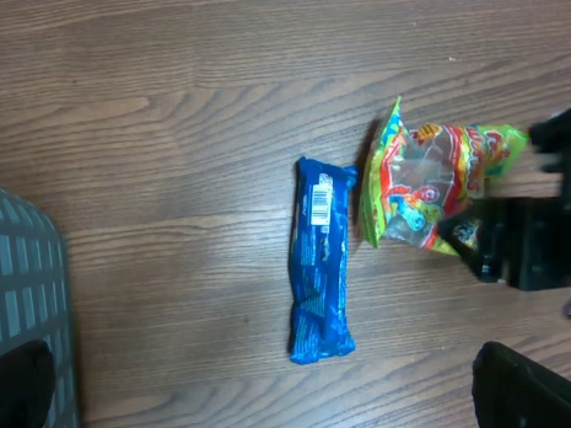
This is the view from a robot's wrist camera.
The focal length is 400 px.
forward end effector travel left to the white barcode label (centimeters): 27
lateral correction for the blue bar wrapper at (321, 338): right
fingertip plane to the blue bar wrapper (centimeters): 21
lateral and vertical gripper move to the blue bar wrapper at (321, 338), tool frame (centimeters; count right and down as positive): (6, 19)
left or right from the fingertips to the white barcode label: right
